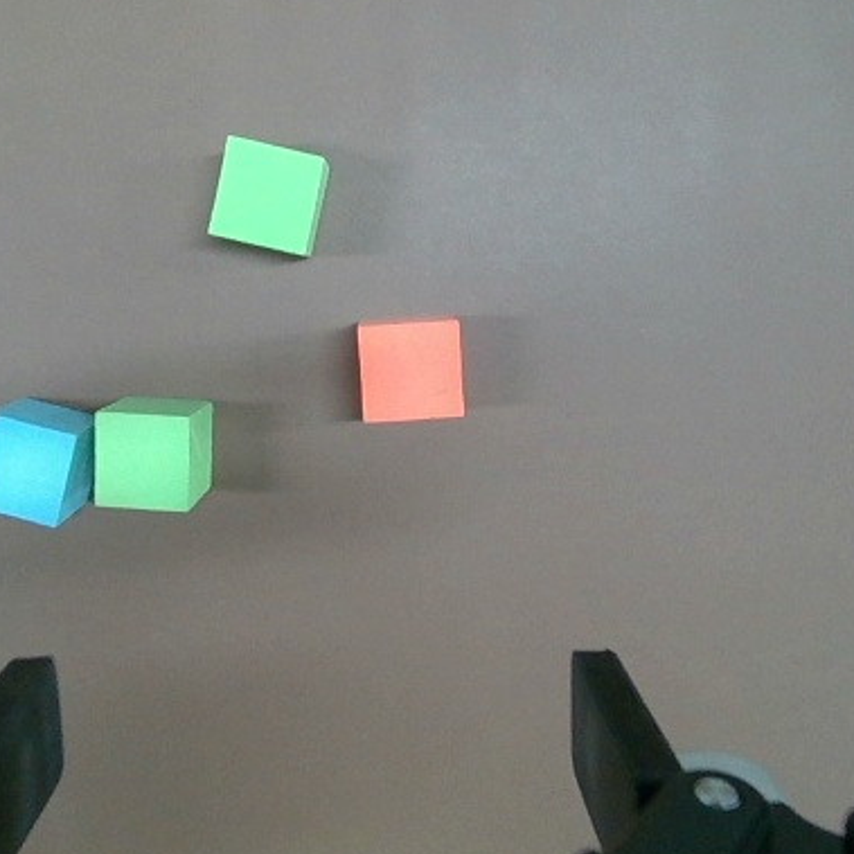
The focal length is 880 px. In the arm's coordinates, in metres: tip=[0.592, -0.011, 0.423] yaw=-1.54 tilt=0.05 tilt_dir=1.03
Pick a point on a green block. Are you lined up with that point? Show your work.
Green block: at (152, 440)
Spot straight below the gripper: (377, 393)
Gap right in the image ≈ -0.139 m
Gap up in the image ≈ -0.029 m
Image right, in the arm's axes = (cos(yaw), sin(yaw)) = (cos(-1.54), sin(-1.54)) = (0.031, -1.000)
Image up, in the arm's axes = (-sin(yaw), cos(yaw)) = (1.000, 0.031)
Move = gap right × image right + gap up × image up = -0.139 × (0.031, -1.000) + (-0.029) × (1.000, 0.031) = (-0.033, 0.138) m
New position = tip + move = (0.592, -0.011) + (-0.033, 0.138) = (0.559, 0.127) m
Length of the move = √((-0.033)² + 0.138²) = 0.142 m
Lined up (within 0.02 m)? 0.142 ≥ 0.02, so no
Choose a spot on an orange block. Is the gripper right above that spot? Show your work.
Orange block: at (411, 368)
Spot straight below the gripper: (377, 393)
Gap right in the image ≈ 0.020 m
Gap up in the image ≈ 0.014 m
Image right, in the arm's axes = (cos(yaw), sin(yaw)) = (cos(-1.54), sin(-1.54)) = (0.031, -1.000)
Image up, in the arm's axes = (-sin(yaw), cos(yaw)) = (1.000, 0.031)
Move = gap right × image right + gap up × image up = 0.020 × (0.031, -1.000) + 0.014 × (1.000, 0.031) = (0.015, -0.020) m
New position = tip + move = (0.592, -0.011) + (0.015, -0.020) = (0.607, -0.031) m
Length of the move = √(0.015² + (-0.020)²) = 0.025 m
Lined up (within 0.02 m)? 0.025 ≥ 0.02, so no
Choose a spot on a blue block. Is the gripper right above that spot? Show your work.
Blue block: at (37, 445)
Spot straight below the gripper: (377, 393)
Gap right in the image ≈ -0.211 m
Gap up in the image ≈ -0.032 m
Image right, in the arm's axes = (cos(yaw), sin(yaw)) = (cos(-1.54), sin(-1.54)) = (0.031, -1.000)
Image up, in the arm's axes = (-sin(yaw), cos(yaw)) = (1.000, 0.031)
Move = gap right × image right + gap up × image up = -0.211 × (0.031, -1.000) + (-0.032) × (1.000, 0.031) = (-0.039, 0.210) m
New position = tip + move = (0.592, -0.011) + (-0.039, 0.210) = (0.553, 0.199) m
Length of the move = √((-0.039)² + 0.210²) = 0.214 m
Lined up (within 0.02 m)? 0.214 ≥ 0.02, so no
